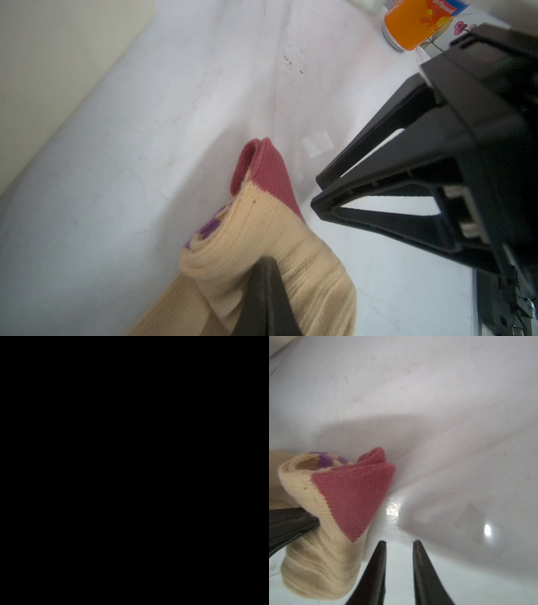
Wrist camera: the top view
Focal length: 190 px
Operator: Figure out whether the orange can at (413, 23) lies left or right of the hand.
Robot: right
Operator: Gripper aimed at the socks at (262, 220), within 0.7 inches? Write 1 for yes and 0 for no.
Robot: 0
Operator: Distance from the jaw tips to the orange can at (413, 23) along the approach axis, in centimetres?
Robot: 23.5
